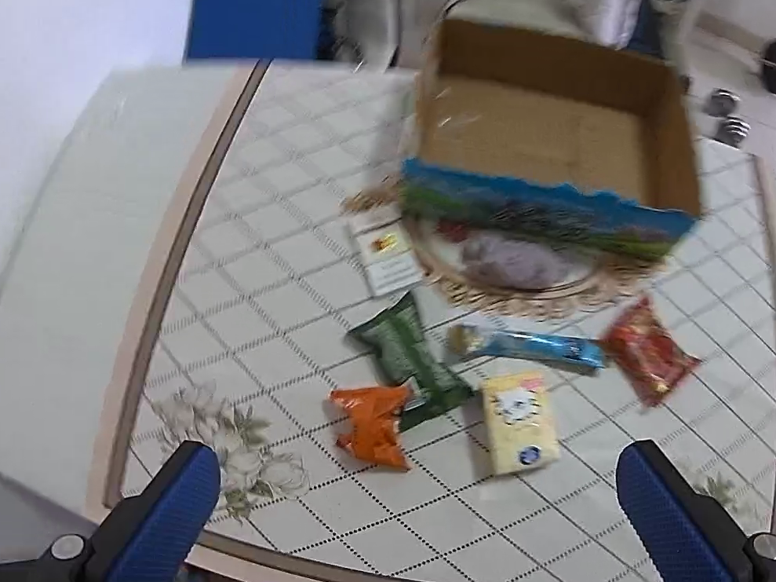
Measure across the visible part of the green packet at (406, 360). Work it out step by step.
Actual span ≈ 12.0 cm
Opposite edges: (377, 315), (441, 414)
Span in pixels = sqrt((441 - 377)^2 + (414 - 315)^2) = 118 px
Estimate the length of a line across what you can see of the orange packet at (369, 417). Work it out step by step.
Actual span ≈ 7.0 cm
Opposite edges: (369, 388), (370, 461)
Span in pixels = sqrt((370 - 369)^2 + (461 - 388)^2) = 73 px
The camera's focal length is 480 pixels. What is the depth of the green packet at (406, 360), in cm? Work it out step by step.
Depth = focal length * actual span / span in pixels = 480 * 12.0 / 118 = 48.8 cm
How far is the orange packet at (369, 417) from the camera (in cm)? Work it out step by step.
Depth = focal length * actual span / span in pixels = 480 * 7.0 / 73 = 46.0 cm
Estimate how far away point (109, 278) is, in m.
0.54
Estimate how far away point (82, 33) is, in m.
0.57
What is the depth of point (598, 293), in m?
0.54
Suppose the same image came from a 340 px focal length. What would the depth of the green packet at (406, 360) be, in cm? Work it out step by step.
Depth = focal length * actual span / span in pixels = 340 * 12.0 / 118 = 34.6 cm
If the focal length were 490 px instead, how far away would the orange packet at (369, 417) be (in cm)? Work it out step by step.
Depth = focal length * actual span / span in pixels = 490 * 7.0 / 73 = 47.0 cm
